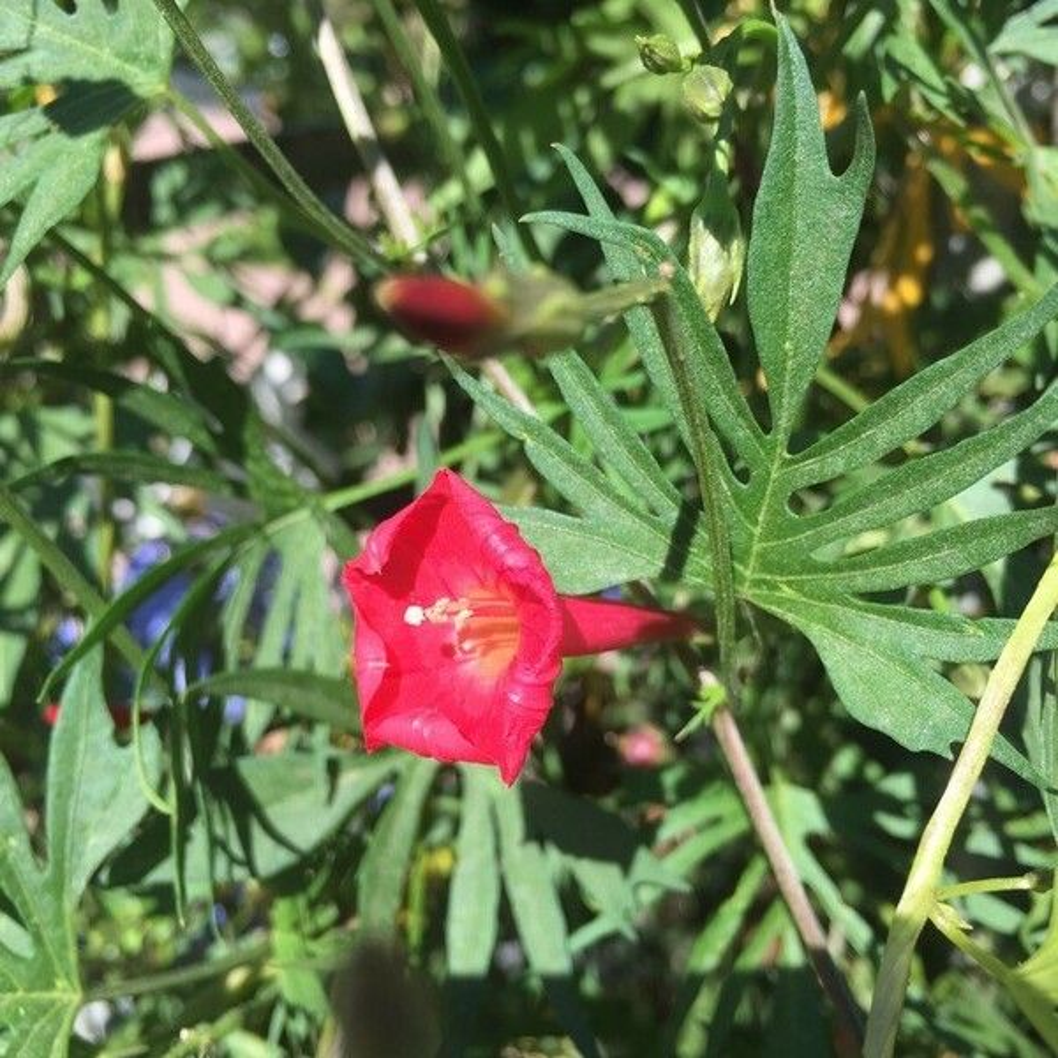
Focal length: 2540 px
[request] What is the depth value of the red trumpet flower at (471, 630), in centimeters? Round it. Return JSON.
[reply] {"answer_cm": 27}
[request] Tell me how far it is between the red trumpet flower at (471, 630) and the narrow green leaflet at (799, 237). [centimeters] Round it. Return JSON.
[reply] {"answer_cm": 6}
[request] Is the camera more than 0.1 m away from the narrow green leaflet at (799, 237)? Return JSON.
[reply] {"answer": true}
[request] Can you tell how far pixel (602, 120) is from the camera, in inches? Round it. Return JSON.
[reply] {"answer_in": 14}
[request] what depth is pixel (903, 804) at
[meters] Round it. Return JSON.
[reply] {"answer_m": 0.33}
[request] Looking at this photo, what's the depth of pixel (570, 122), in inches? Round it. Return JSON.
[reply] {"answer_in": 14}
